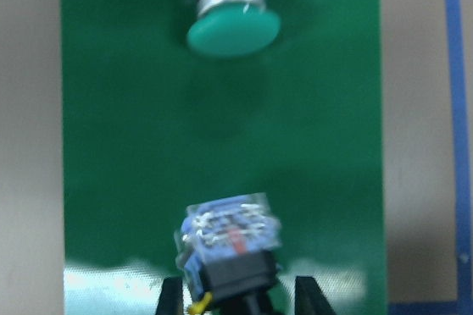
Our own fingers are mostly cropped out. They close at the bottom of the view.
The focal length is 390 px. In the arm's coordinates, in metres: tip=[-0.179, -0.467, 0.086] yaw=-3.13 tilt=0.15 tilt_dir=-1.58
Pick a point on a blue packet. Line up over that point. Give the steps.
Blue packet: pixel (230, 238)
Going straight down, the gripper lands at: (237, 299)
Gap right in the picture: about -0.003 m
Gap up in the picture: about 0.026 m
Picture right, in the arm's axes = (cos(yaw), sin(yaw)) = (cos(-3.13), sin(-3.13)) = (-1.000, -0.012)
Picture up, in the arm's axes = (-sin(yaw), cos(yaw)) = (0.012, -1.000)
Move = gap right * picture right + gap up * picture up = -0.003 * (-1.000, -0.012) + 0.026 * (0.012, -1.000) = (0.003, -0.026) m
Target = tip + move = (-0.179, -0.467) + (0.003, -0.026) = (-0.176, -0.493) m
Distance to move = sqrt(0.003^2 + (-0.026)^2) = 0.026 m
Lined up before moving (within 0.02 m)? 0.026 >= 0.02, so no
